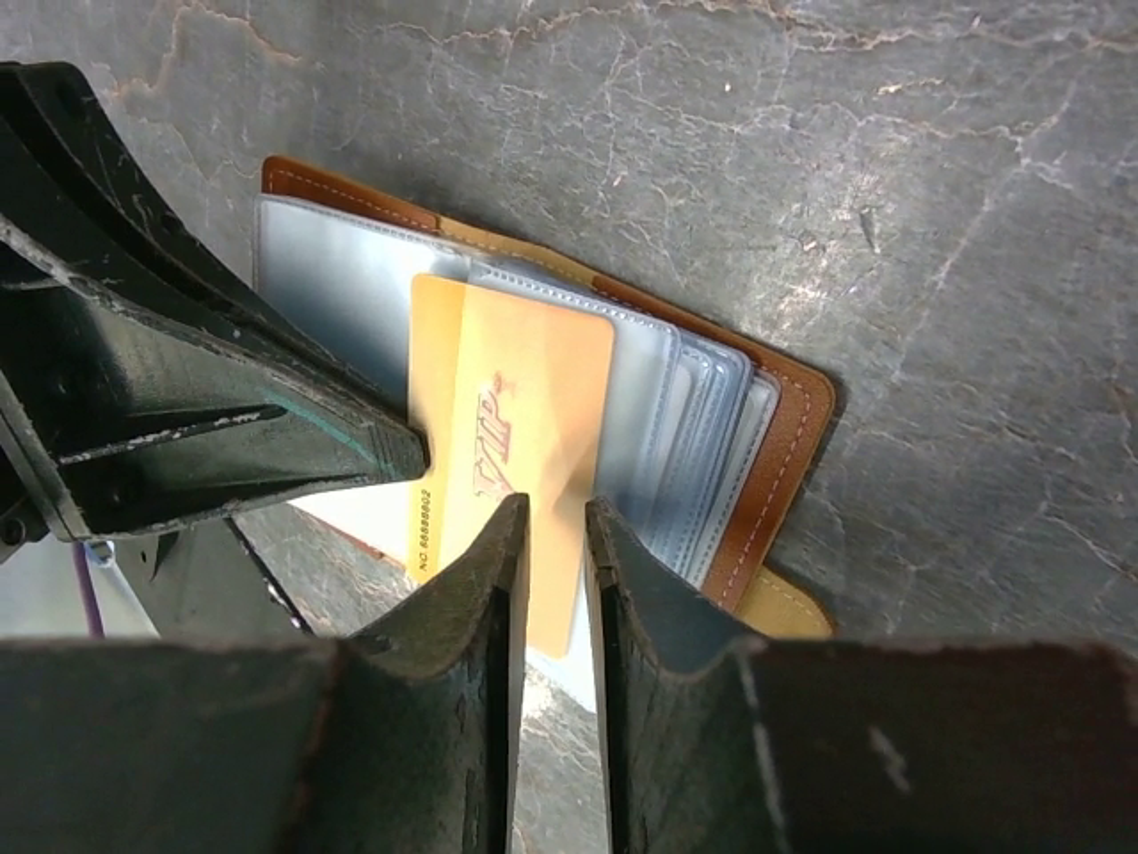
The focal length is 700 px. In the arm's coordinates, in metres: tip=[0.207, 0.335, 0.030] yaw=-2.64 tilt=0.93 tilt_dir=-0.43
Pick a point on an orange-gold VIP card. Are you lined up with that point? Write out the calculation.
Orange-gold VIP card: at (507, 369)
Going straight down, the gripper lands at: (579, 502)
Gap right in the image ≈ -0.017 m
Gap up in the image ≈ 0.029 m
Image right, in the arm's axes = (cos(yaw), sin(yaw)) = (cos(-2.64), sin(-2.64)) = (-0.877, -0.481)
Image up, in the arm's axes = (-sin(yaw), cos(yaw)) = (0.481, -0.877)
Move = gap right * image right + gap up * image up = -0.017 * (-0.877, -0.481) + 0.029 * (0.481, -0.877) = (0.029, -0.017) m
New position = tip + move = (0.207, 0.335) + (0.029, -0.017) = (0.236, 0.318) m
Length of the move = sqrt(0.029^2 + (-0.017)^2) = 0.034 m
Lined up (within 0.02 m)? 0.034 >= 0.02, so no
